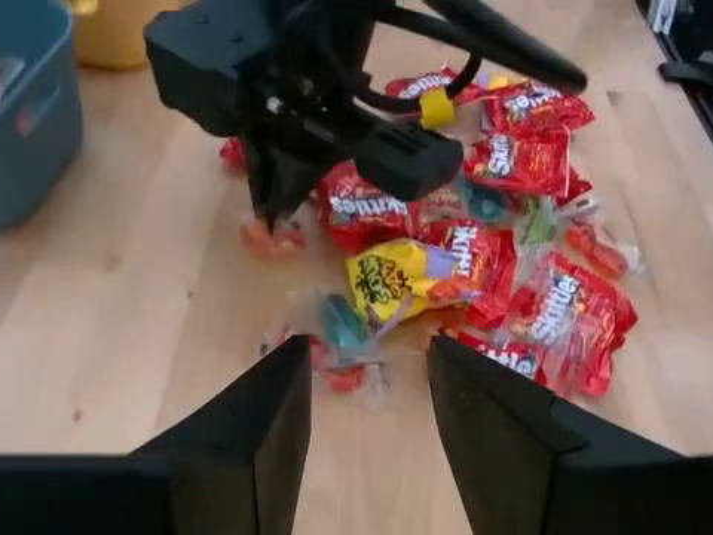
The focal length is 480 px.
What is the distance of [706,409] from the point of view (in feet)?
0.959

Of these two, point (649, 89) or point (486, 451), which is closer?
point (486, 451)

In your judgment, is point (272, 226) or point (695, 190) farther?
point (695, 190)

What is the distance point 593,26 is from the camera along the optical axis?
0.555 meters

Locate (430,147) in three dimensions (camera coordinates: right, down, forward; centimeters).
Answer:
(3.4, -5.6, 22.9)

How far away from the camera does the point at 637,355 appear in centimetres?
30.6

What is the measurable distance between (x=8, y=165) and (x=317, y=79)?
0.174 meters

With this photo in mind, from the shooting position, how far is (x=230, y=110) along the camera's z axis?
7.38 inches

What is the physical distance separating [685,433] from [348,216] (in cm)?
23.4

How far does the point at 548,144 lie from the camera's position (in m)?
0.360

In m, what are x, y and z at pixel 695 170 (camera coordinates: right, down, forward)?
(0.295, -0.085, 0.428)

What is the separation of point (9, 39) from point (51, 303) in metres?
0.182

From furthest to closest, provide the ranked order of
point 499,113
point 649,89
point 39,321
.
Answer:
point 649,89, point 499,113, point 39,321

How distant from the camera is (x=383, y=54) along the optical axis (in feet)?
1.480

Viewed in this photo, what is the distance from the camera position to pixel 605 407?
11.06 inches

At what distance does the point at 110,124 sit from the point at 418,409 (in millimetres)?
292

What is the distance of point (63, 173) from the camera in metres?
0.311

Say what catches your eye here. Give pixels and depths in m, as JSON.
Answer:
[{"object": "yellow packet", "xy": [395, 280], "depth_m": 0.273}]
